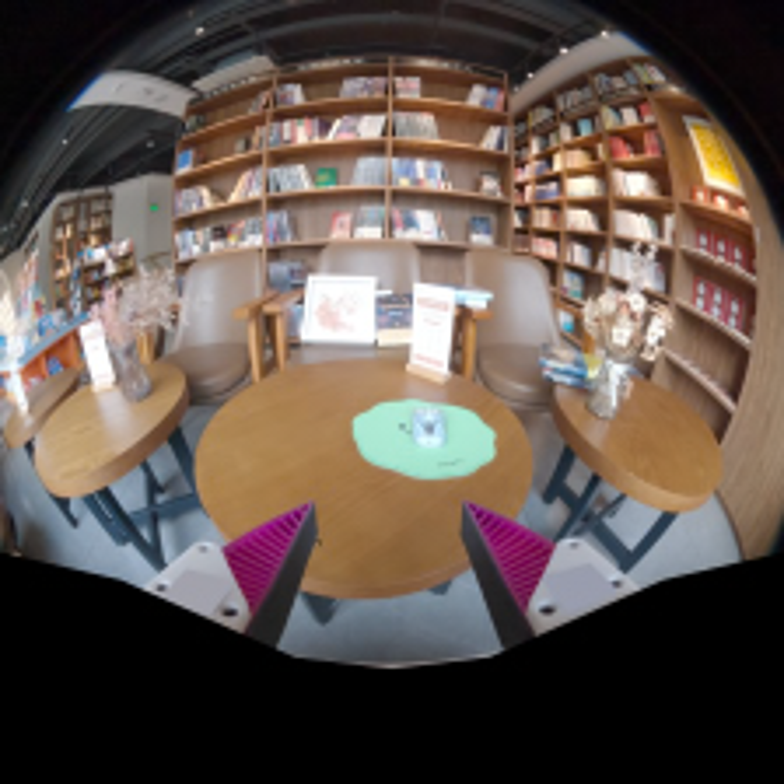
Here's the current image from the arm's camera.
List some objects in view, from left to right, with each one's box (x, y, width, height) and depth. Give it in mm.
brown leather chair: [164, 252, 109, 150]; 1221 mm
framed picture: [301, 276, 77, 67]; 1200 mm
book: [315, 168, 25, 21]; 1848 mm
book: [329, 210, 25, 28]; 2074 mm
green mat: [354, 399, 143, 81]; 534 mm
book: [374, 294, 39, 52]; 1211 mm
white sign stand: [406, 284, 49, 101]; 666 mm
brown leather chair: [466, 248, 94, 162]; 1303 mm
book: [469, 217, 25, 28]; 2013 mm
book: [480, 172, 20, 24]; 1798 mm
glass flower vase: [584, 357, 46, 63]; 550 mm

